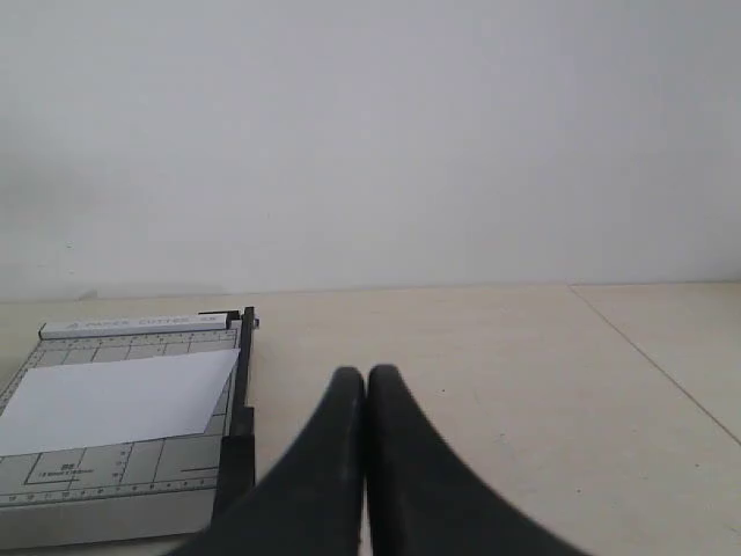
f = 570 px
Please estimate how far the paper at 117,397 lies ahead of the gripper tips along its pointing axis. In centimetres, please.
Around 27 cm.
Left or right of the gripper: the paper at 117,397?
Left.
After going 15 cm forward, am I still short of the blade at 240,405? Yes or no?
Yes.
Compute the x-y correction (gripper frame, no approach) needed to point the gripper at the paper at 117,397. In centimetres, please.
19 cm to the left and 19 cm down.
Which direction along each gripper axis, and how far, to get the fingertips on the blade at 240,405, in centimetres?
9 cm to the left, 19 cm down and 27 cm forward.
